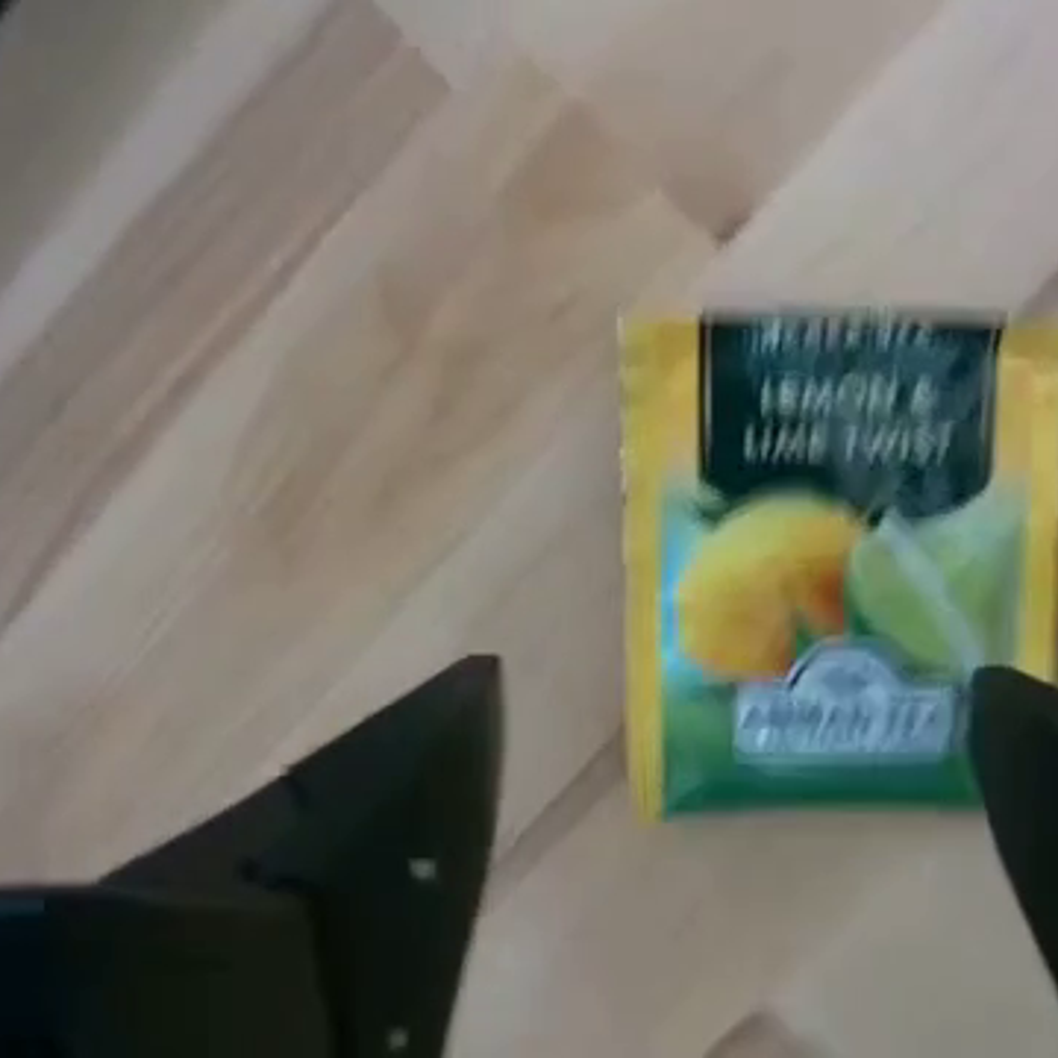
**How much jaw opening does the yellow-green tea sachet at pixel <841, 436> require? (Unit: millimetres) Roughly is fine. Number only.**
64

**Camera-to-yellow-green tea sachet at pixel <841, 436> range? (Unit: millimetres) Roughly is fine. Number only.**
140

